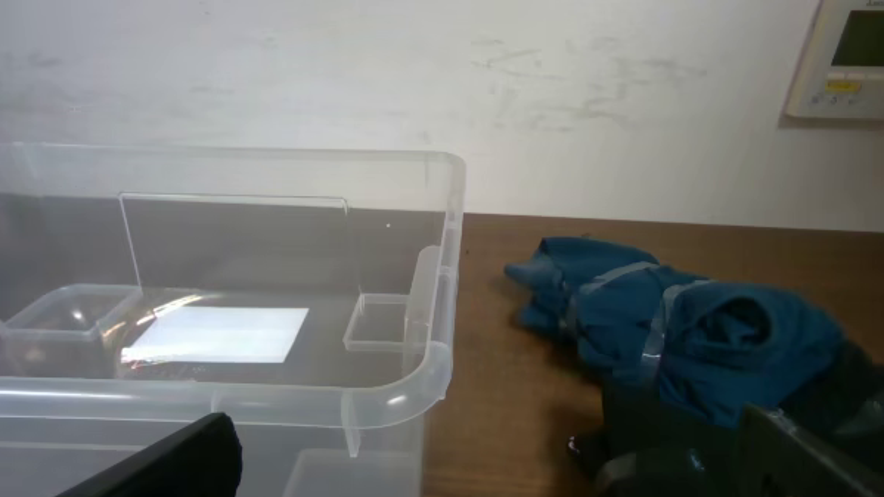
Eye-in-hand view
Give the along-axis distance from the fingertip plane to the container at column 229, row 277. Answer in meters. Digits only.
0.318
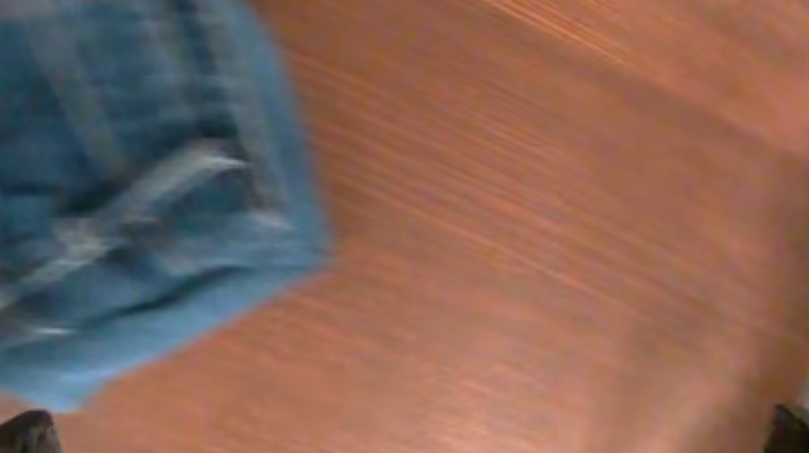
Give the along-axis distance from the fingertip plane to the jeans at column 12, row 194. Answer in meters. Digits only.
0.139
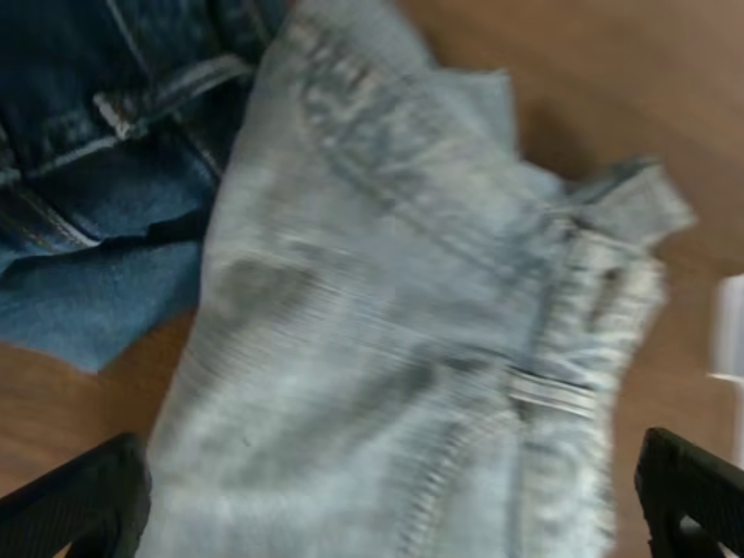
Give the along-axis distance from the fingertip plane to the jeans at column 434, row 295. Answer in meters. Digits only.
0.107
